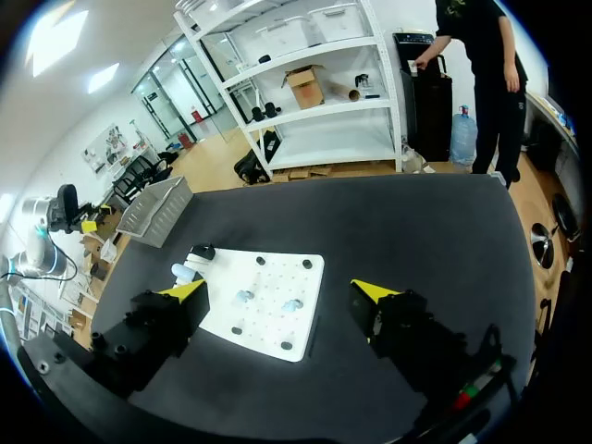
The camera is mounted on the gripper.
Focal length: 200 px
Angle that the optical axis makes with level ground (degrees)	46°
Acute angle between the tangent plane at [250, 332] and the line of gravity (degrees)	89°
